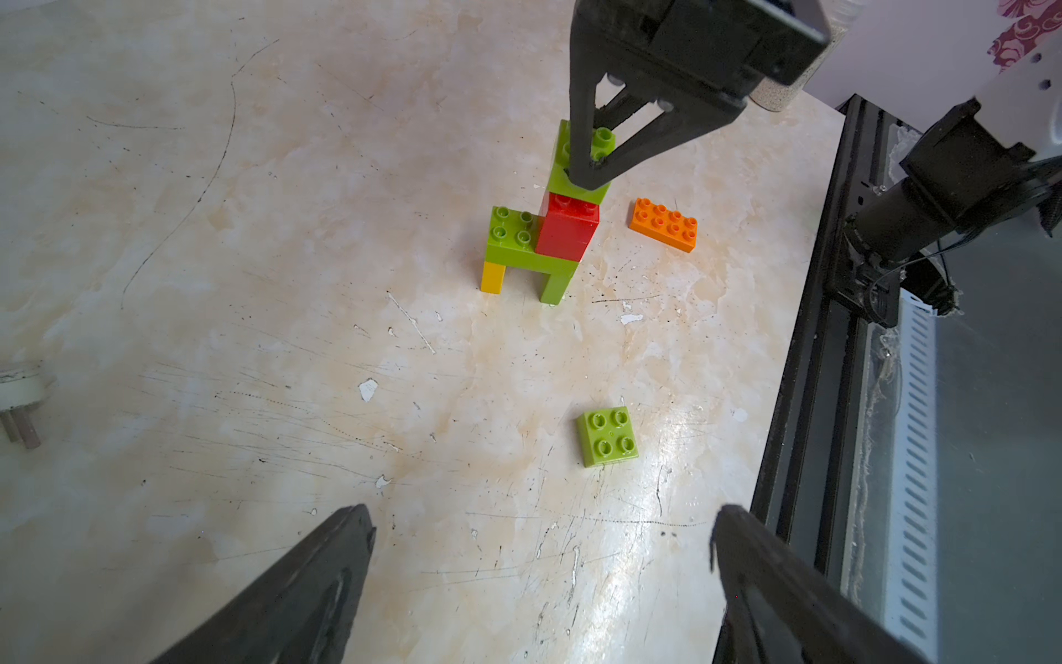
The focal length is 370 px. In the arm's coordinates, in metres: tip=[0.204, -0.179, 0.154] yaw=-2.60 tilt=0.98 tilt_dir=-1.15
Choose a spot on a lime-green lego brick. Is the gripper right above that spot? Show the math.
Lime-green lego brick: pixel (606, 432)
Going straight down, the gripper lands at: (492, 532)
Error right in the picture ≈ 0.071 m
Error up in the picture ≈ 0.053 m
Picture right, in the arm's axes = (cos(yaw), sin(yaw)) = (cos(-2.60), sin(-2.60)) = (-0.857, -0.516)
Picture up, in the arm's axes = (-sin(yaw), cos(yaw)) = (0.516, -0.857)
Move = error right × picture right + error up × picture up = 0.071 × (-0.857, -0.516) + 0.053 × (0.516, -0.857) = (-0.033, -0.082) m
Goal = tip + move = (0.204, -0.179) + (-0.033, -0.082) = (0.171, -0.261) m
Distance to move = √((-0.033)² + (-0.082)²) = 0.088 m
Lined up (within 0.02 m)? 0.088 ≥ 0.02, so no
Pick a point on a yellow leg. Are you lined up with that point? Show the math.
Yellow leg: pixel (492, 270)
Going straight down, the gripper lands at: (492, 532)
Error right in the picture ≈ -0.009 m
Error up in the picture ≈ 0.155 m
Picture right, in the arm's axes = (cos(yaw), sin(yaw)) = (cos(-2.60), sin(-2.60)) = (-0.857, -0.516)
Picture up, in the arm's axes = (-sin(yaw), cos(yaw)) = (0.516, -0.857)
Move = error right × picture right + error up × picture up = -0.009 × (-0.857, -0.516) + 0.155 × (0.516, -0.857) = (0.088, -0.128) m
Goal = tip + move = (0.204, -0.179) + (0.088, -0.128) = (0.292, -0.307) m
Distance to move = √(0.088² + (-0.128)²) = 0.155 m
Lined up (within 0.02 m)? 0.155 ≥ 0.02, so no
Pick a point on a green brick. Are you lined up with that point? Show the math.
Green brick: pixel (514, 227)
Going straight down, the gripper lands at: (492, 532)
Error right in the picture ≈ 0.002 m
Error up in the picture ≈ 0.168 m
Picture right, in the arm's axes = (cos(yaw), sin(yaw)) = (cos(-2.60), sin(-2.60)) = (-0.857, -0.516)
Picture up, in the arm's axes = (-sin(yaw), cos(yaw)) = (0.516, -0.857)
Move = error right × picture right + error up × picture up = 0.002 × (-0.857, -0.516) + 0.168 × (0.516, -0.857) = (0.085, -0.145) m
Goal = tip + move = (0.204, -0.179) + (0.085, -0.145) = (0.289, -0.324) m
Distance to move = √(0.085² + (-0.145)²) = 0.168 m
Lined up (within 0.02 m)? 0.168 ≥ 0.02, so no
